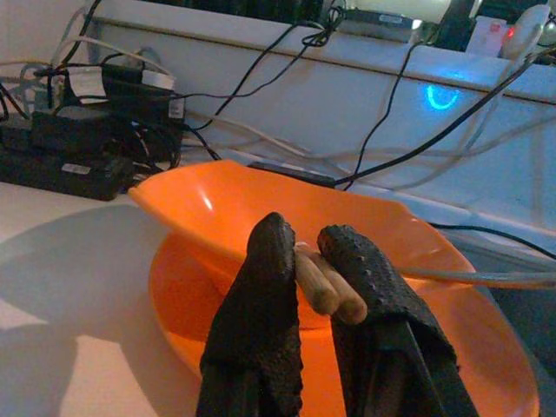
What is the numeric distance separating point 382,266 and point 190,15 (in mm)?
585

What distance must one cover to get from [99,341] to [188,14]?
525 millimetres

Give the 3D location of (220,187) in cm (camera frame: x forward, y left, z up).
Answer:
(27.6, 4.7, 1.8)

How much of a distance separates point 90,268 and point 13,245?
0.190 feet

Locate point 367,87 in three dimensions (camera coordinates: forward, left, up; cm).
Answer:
(49.0, -12.2, 17.1)

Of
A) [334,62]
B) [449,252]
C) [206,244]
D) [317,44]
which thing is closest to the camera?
[206,244]

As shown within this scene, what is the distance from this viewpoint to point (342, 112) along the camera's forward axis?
50.8cm

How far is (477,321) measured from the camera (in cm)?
22.4

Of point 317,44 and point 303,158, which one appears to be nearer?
point 317,44

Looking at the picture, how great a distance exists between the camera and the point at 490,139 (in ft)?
1.51

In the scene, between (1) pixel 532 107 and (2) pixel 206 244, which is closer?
(2) pixel 206 244

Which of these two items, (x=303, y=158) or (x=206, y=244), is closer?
(x=206, y=244)

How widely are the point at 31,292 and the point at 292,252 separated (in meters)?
0.18

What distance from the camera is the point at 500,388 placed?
0.16 m

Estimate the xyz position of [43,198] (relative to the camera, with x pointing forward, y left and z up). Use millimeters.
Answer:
(320, 217, 11)

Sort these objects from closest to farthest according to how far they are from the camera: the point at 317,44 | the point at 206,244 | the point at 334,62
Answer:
the point at 206,244 < the point at 317,44 < the point at 334,62

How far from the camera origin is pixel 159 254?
21.3 centimetres

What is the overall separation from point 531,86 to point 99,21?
65.6 cm

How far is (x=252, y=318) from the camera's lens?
2.46 inches

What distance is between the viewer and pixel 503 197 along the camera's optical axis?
18.87 inches

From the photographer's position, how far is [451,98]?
0.46 m

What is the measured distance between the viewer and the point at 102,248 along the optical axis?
25.4cm

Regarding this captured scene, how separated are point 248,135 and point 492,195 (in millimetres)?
364
